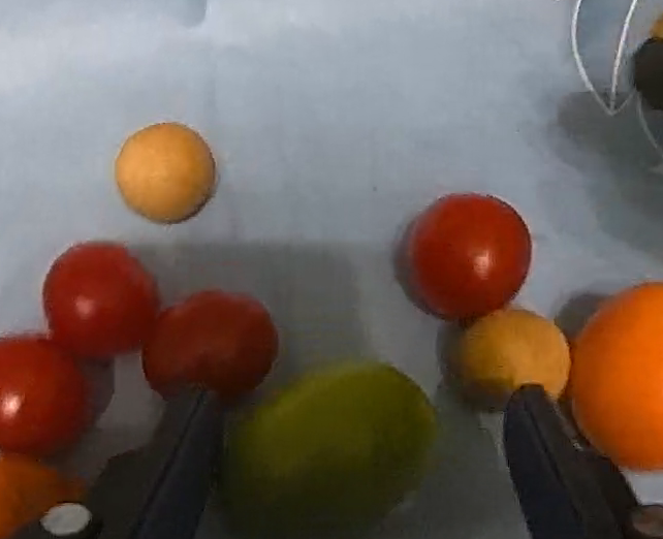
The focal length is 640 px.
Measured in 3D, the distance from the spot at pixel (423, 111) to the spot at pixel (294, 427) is 127 millimeters.
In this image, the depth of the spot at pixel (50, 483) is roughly 101 millimeters.
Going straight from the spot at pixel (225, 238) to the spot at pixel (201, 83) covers 62 millimeters.
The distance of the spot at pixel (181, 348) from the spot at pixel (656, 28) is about 144 millimeters.
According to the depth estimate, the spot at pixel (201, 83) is 196 millimeters from the camera.
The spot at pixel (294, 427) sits 112 millimeters from the camera.
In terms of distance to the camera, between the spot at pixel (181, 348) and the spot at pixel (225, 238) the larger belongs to the spot at pixel (225, 238).
